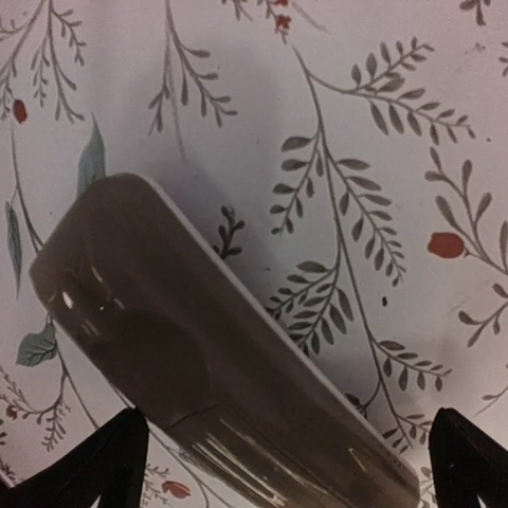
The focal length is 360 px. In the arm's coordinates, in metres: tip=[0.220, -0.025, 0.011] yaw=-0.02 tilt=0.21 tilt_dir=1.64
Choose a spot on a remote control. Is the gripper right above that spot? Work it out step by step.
Remote control: pixel (207, 361)
Spot straight below the gripper: (289, 435)
Offset right in the image ≈ -0.019 m
Offset up in the image ≈ 0.030 m
Image right, in the arm's axes = (cos(yaw), sin(yaw)) = (cos(-0.02), sin(-0.02)) = (1.000, -0.020)
Image up, in the arm's axes = (-sin(yaw), cos(yaw)) = (0.020, 1.000)
Move = offset right * image right + offset up * image up = -0.019 * (1.000, -0.020) + 0.030 * (0.020, 1.000) = (-0.018, 0.030) m
Goal = tip + move = (0.220, -0.025) + (-0.018, 0.030) = (0.202, 0.005) m
Distance to move = sqrt((-0.018)^2 + 0.030^2) = 0.035 m
Lined up (within 0.02 m)? 0.035 >= 0.02, so no
